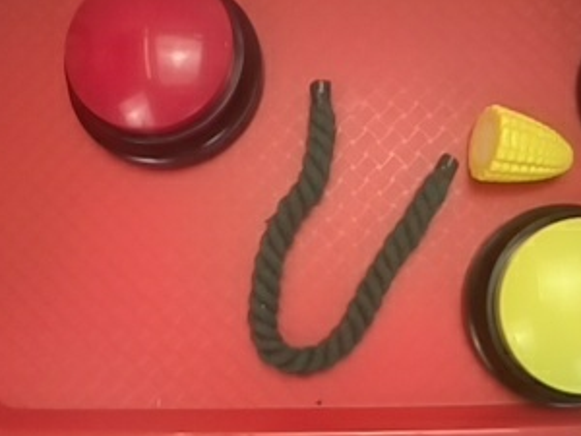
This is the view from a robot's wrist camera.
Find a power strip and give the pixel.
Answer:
I can't spot any power strip.
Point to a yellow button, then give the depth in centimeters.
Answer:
(580, 303), 24.1 centimetres
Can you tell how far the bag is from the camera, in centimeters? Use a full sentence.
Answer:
I can't see the bag here.
